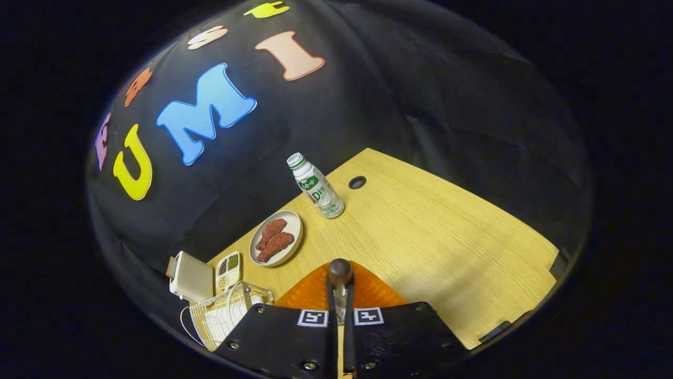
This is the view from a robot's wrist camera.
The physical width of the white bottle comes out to 60 mm.
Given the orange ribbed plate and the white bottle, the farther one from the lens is the white bottle.
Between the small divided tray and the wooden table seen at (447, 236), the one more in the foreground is the wooden table.
